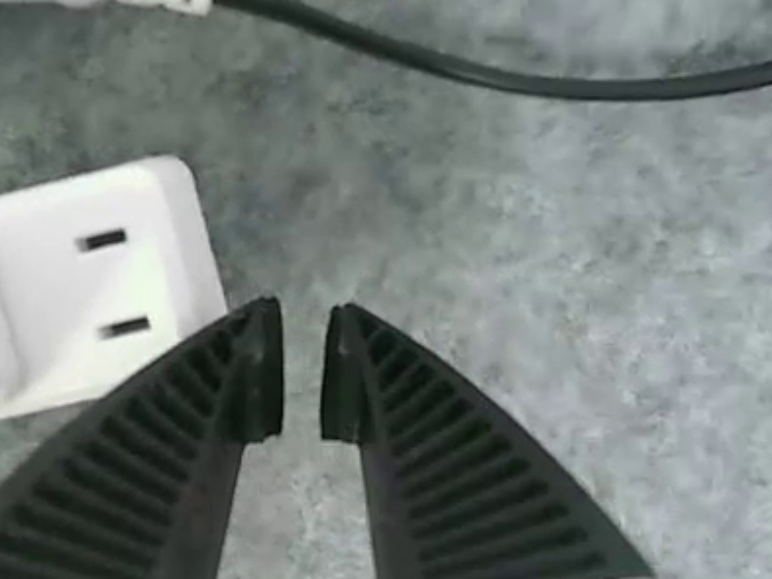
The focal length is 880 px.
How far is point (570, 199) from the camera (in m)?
0.141
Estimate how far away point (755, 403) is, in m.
0.145
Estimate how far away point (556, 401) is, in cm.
14.4
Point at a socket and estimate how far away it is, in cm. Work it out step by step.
Pixel: (103, 258)
Opposite edges: (1, 197), (54, 406)
Span in the image = sqrt((54 - 1)**2 + (406 - 197)**2) = 216 px
Physical span ~ 2.9 cm
Distance from the camera = focal length * physical span / span in the image = 880 * 2.9 / 216 = 11.8 cm
